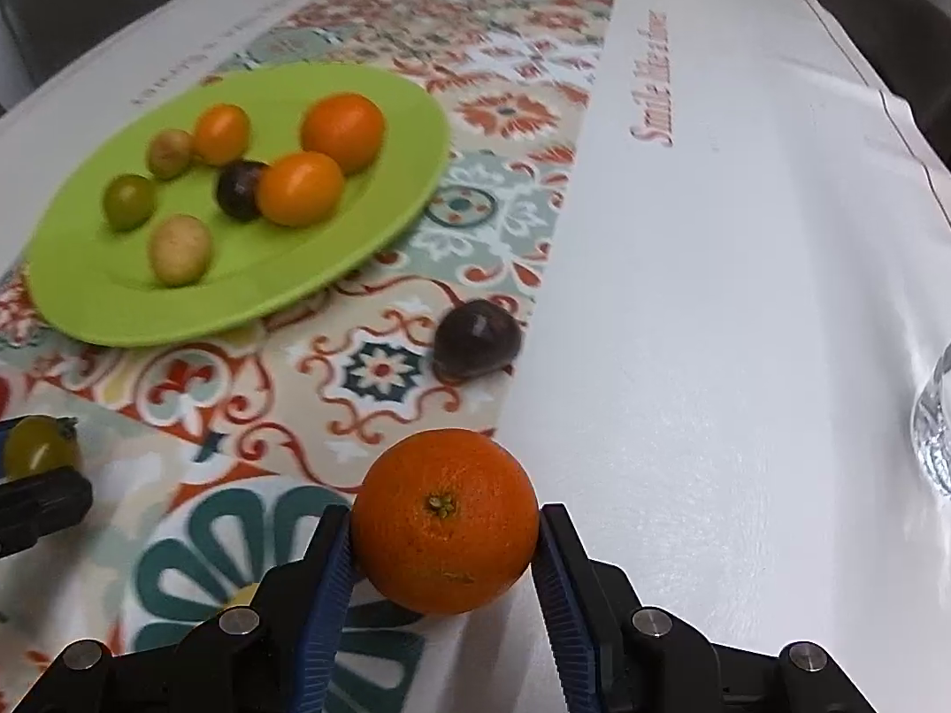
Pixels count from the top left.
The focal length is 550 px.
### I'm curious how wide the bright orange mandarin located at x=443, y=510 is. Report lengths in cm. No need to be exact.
4

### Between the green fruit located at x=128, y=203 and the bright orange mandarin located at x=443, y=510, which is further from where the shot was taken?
green fruit

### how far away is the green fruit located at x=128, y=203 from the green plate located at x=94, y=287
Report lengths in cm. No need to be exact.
5

